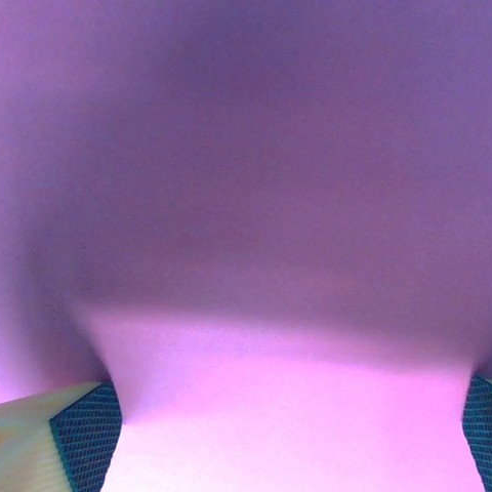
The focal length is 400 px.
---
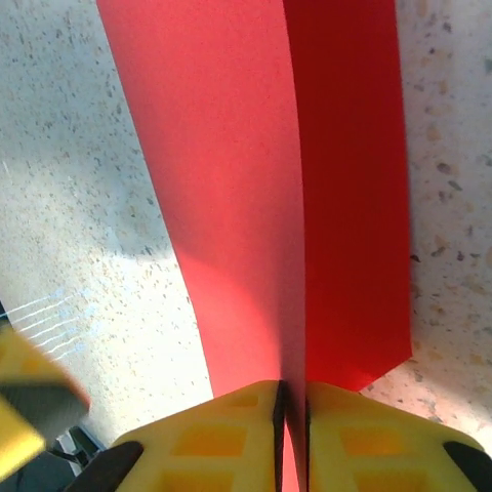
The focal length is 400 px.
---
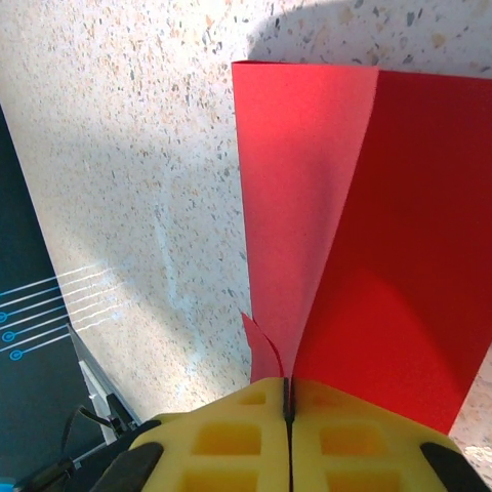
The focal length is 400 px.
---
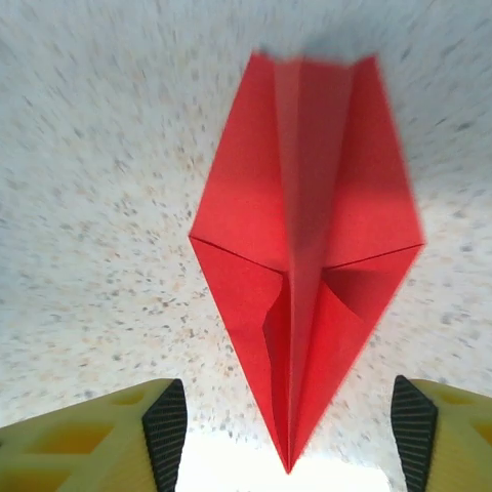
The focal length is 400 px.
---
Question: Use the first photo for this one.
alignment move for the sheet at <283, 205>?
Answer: The offset is 2 mm to the left and 47 mm up.

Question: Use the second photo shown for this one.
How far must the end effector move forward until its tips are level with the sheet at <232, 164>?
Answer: Something like 26 mm.

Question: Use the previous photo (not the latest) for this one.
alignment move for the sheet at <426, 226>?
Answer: Needs 30 mm to the right and 38 mm up to point at the sheet at <426, 226>.

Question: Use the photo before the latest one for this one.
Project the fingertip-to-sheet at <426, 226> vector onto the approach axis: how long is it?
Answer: 12 mm.

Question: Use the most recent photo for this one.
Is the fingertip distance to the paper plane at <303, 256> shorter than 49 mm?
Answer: no

